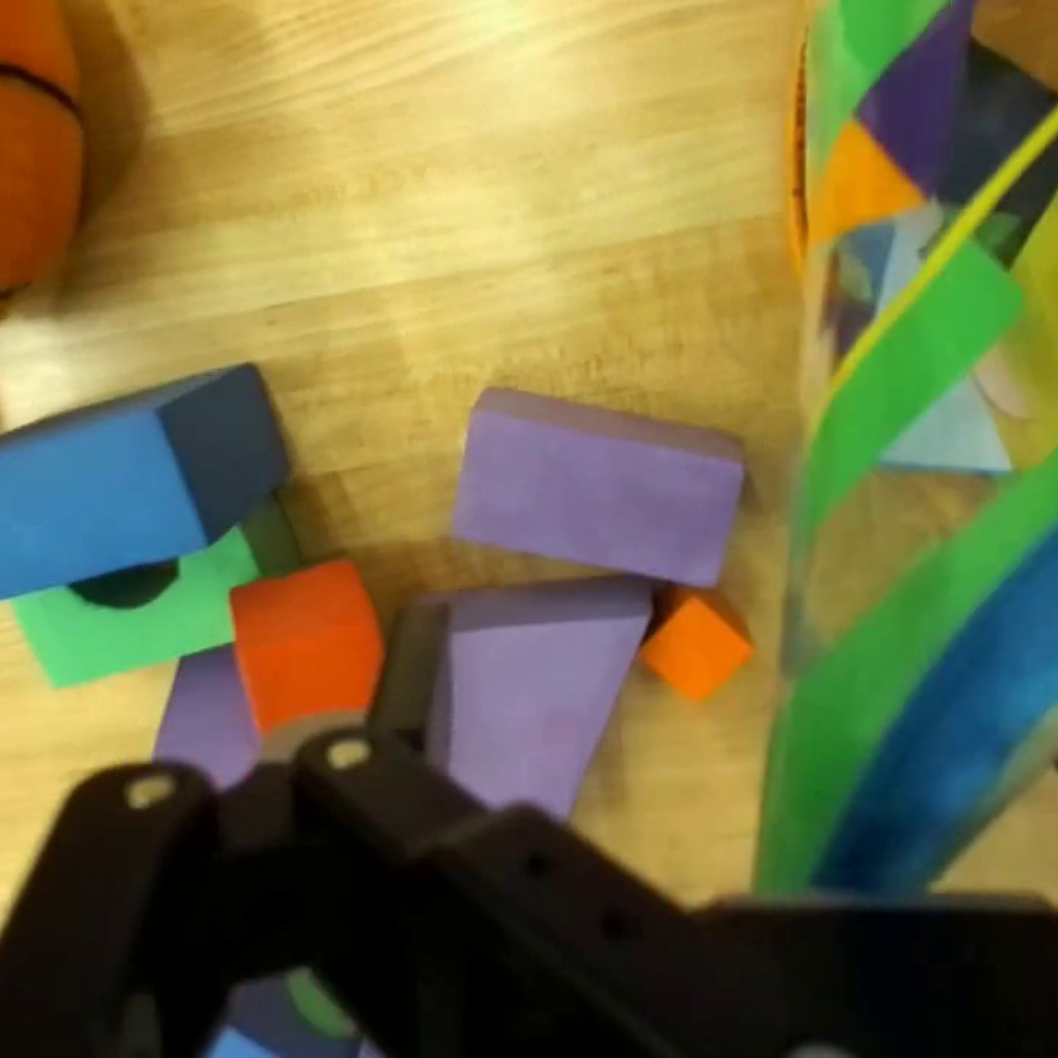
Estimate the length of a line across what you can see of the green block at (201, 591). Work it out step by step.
Real span: about 8.1 cm
Edges: (33, 654), (299, 555)
Apparent span = sqrt((299 - 33)^2 + (654 - 555)^2) = 284 px
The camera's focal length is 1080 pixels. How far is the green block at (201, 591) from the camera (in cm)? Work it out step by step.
Distance = focal length * real span / apparent span = 1080 * 8.1 / 284 = 30.8 cm
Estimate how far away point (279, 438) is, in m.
0.327
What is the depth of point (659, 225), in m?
0.303
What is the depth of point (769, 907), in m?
0.095
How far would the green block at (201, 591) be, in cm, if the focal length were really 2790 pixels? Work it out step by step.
Distance = focal length * real span / apparent span = 2790 * 8.1 / 284 = 79.6 cm
